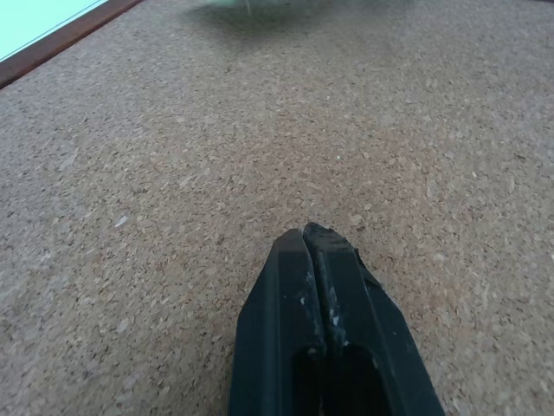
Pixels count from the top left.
Question: Order pixel column 499, row 35 and pixel column 143, row 302 by distance to the camera: which is closest?
Answer: pixel column 143, row 302

Question: quick check: pixel column 91, row 152 or pixel column 203, row 254 closer to cam?
Answer: pixel column 203, row 254

Question: In this picture, how far from the camera is pixel column 166, row 157?
Answer: 0.130m

Question: Depth reading at pixel column 195, row 216?
Answer: 0.113m

Question: How much distance separates the camera from pixel column 550, row 38?
Answer: 0.170m

Question: How much is the distance from pixel column 91, row 152 to pixel column 550, row 38?
Answer: 0.226m

